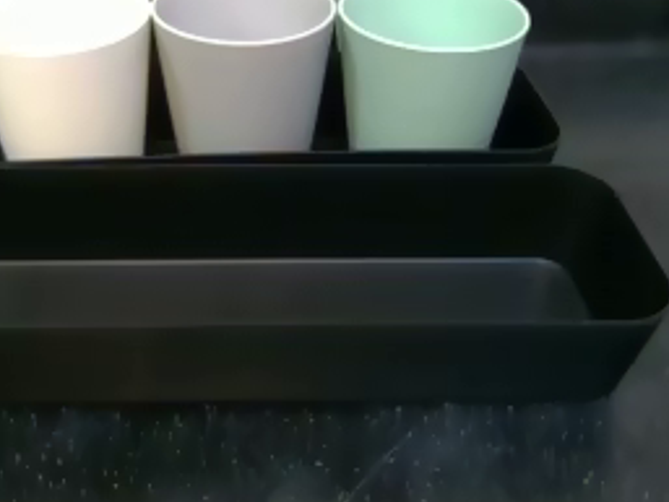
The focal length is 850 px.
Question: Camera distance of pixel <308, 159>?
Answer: Depth: 31.8 centimeters.

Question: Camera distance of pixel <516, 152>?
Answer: Depth: 33.2 centimeters.

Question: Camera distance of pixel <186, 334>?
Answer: Depth: 25.9 centimeters.

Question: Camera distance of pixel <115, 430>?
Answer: Depth: 27.7 centimeters.

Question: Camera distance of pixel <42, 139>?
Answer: Depth: 31.5 centimeters.

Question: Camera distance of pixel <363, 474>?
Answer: Depth: 27.0 centimeters.

